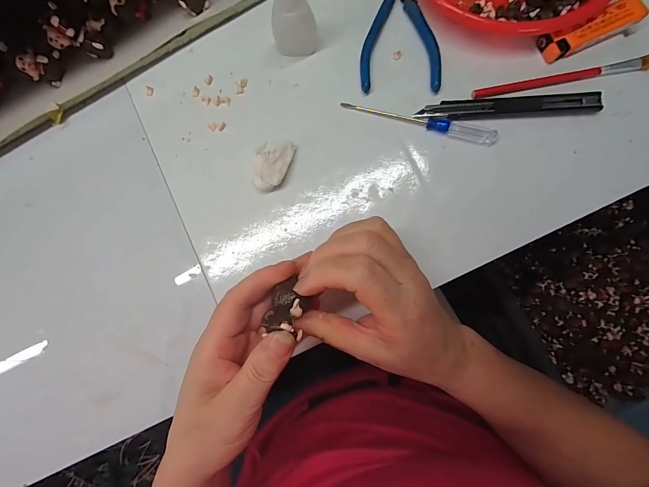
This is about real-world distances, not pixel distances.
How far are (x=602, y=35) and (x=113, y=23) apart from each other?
1.303 feet

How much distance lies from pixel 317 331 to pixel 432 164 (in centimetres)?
16.5

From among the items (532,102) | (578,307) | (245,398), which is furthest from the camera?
(578,307)

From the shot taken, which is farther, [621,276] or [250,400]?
[621,276]

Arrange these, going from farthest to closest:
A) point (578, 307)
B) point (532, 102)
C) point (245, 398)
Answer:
point (578, 307)
point (532, 102)
point (245, 398)

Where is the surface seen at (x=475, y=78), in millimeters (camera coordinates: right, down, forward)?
(125, -137, 279)

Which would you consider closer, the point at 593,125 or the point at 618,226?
the point at 593,125

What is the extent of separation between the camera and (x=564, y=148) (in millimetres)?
273

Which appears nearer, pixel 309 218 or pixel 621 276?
pixel 309 218

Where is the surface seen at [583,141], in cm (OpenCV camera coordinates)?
(20.4, -8.1, 27.0)

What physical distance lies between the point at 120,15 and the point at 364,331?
323 millimetres

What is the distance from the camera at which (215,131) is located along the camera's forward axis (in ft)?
0.940

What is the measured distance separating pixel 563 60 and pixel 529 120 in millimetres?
60

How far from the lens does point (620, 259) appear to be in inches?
27.68

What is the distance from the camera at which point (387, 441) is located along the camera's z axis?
275 mm

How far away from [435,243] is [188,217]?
0.208 meters

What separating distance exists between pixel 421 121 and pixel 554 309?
60.8cm

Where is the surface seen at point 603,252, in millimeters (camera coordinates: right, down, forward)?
(565, 17, 700)

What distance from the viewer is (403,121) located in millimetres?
280

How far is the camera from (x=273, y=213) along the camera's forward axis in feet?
0.918

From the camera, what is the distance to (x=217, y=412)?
19.8 centimetres

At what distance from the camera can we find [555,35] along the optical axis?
10.49 inches

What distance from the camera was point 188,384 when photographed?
0.206m
